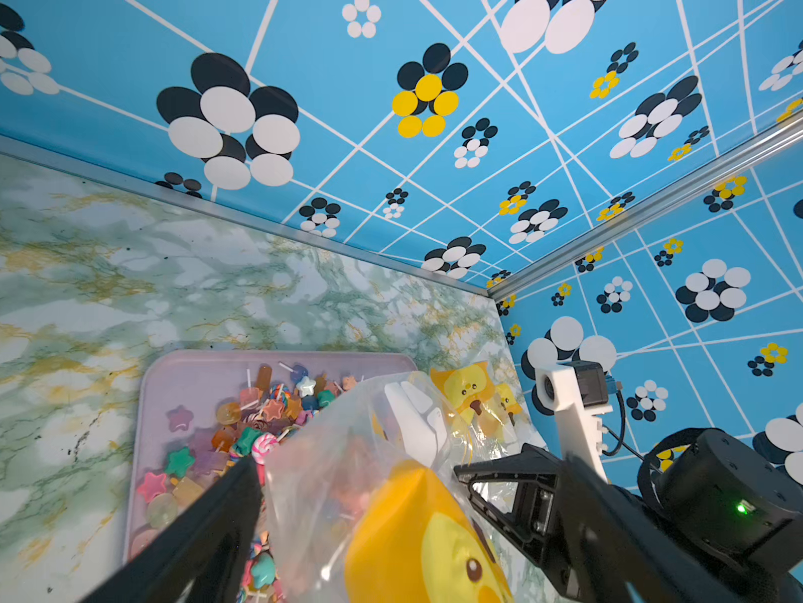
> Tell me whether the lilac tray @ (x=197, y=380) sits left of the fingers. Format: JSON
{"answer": true}
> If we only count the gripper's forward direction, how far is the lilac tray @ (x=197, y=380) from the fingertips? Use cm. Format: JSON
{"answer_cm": 21.8}
